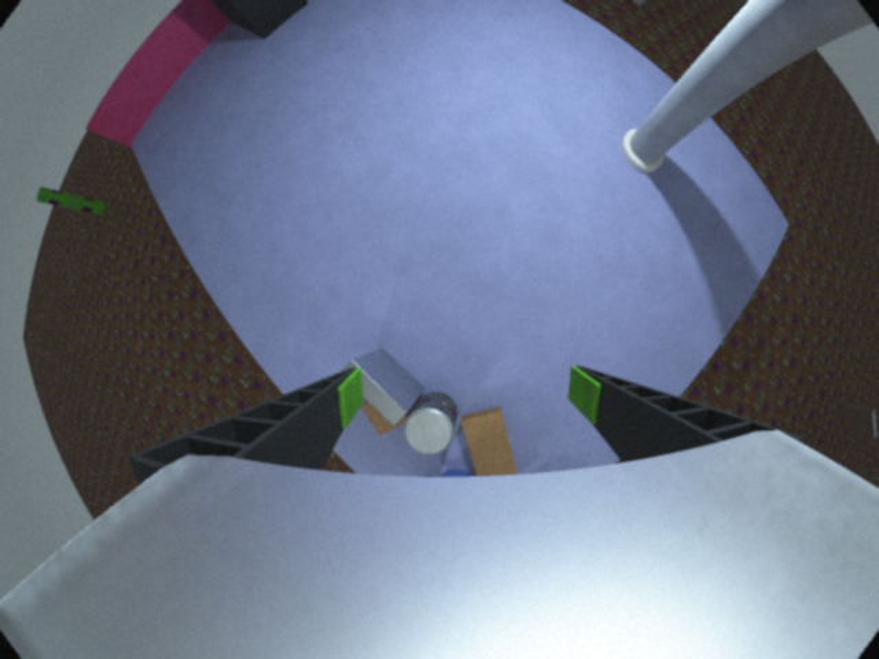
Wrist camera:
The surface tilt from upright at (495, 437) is 90 deg.
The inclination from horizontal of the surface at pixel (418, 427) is 0 deg.
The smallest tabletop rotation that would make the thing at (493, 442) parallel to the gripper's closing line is 74 deg.
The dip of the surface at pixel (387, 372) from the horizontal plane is 90 deg.
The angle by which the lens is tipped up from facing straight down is 7 deg.
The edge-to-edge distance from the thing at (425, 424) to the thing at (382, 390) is 0.7 cm.
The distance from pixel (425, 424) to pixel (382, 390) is 8.7 cm.
